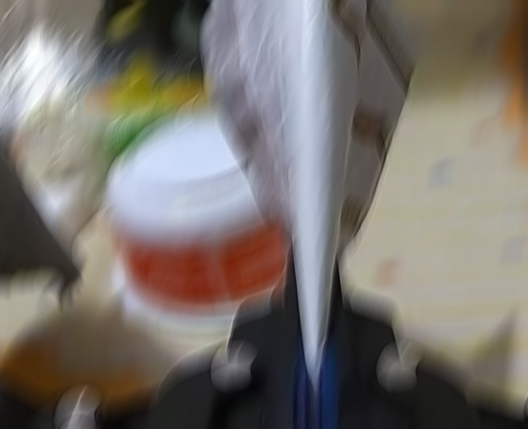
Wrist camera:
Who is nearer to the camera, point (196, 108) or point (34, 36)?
point (196, 108)
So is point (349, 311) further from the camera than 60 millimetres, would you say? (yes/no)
Yes
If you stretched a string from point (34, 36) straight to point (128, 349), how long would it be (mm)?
327
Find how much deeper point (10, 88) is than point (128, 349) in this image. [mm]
138
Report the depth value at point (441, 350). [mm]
242
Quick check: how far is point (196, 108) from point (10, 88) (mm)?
219
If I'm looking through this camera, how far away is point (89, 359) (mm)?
277
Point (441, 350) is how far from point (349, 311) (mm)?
172
